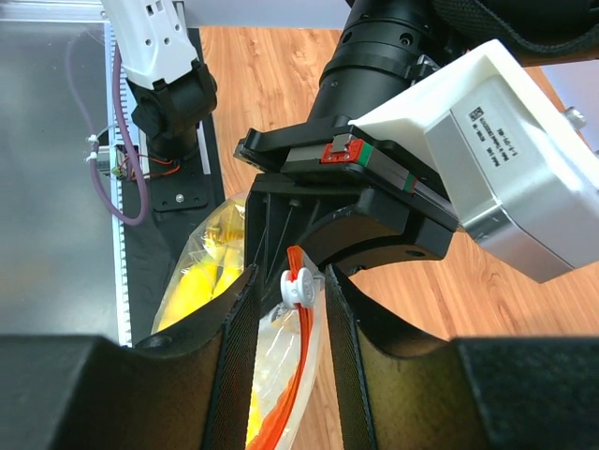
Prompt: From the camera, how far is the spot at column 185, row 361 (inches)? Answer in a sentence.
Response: The depth of the spot at column 185, row 361 is 1.7 inches.

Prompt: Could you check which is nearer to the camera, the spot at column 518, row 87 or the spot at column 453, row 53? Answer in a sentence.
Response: When the spot at column 518, row 87 and the spot at column 453, row 53 are compared by distance to the camera, the closer is the spot at column 518, row 87.

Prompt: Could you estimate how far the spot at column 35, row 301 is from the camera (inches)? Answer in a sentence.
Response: The distance between the lens and the spot at column 35, row 301 is 15.5 inches.

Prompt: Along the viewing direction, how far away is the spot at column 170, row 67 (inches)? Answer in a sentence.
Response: From where the picture was taken, the spot at column 170, row 67 is about 14.2 inches away.

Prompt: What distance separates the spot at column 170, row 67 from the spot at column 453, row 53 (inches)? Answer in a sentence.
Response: The real-world distance between the spot at column 170, row 67 and the spot at column 453, row 53 is approximately 11.4 inches.

